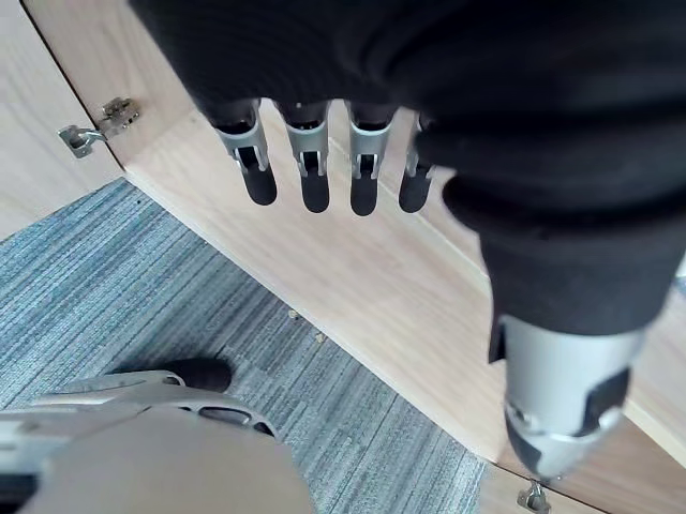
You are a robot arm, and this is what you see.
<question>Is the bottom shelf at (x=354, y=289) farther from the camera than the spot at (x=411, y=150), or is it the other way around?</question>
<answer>the bottom shelf at (x=354, y=289)</answer>
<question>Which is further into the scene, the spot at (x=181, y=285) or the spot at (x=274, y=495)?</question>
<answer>the spot at (x=181, y=285)</answer>
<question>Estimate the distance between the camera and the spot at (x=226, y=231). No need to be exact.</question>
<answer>0.53 metres</answer>
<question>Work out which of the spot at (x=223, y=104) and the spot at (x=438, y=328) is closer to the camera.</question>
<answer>the spot at (x=223, y=104)</answer>
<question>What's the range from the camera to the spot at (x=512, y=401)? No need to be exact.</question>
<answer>0.06 metres</answer>
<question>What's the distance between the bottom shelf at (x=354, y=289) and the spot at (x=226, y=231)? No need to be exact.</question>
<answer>0.23 metres</answer>
